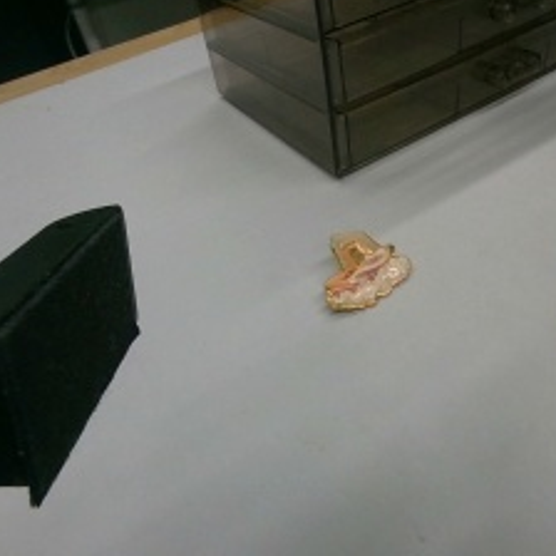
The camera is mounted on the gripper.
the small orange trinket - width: 3 centimeters
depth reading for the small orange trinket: 21 centimeters
